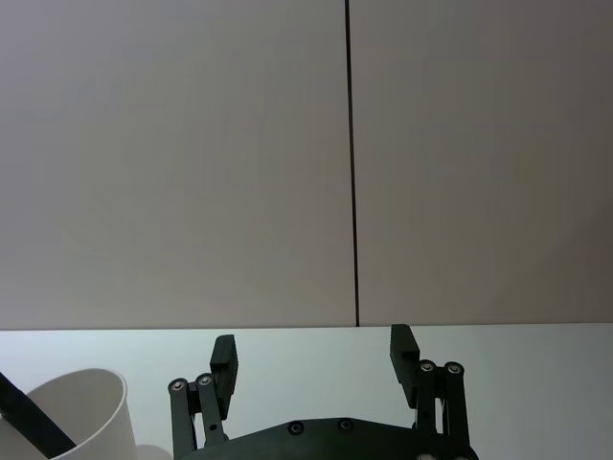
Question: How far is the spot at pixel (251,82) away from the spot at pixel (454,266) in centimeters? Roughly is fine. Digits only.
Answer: 32

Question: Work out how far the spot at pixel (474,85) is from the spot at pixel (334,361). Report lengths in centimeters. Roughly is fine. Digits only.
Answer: 34

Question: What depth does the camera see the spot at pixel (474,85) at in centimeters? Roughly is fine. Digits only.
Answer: 38

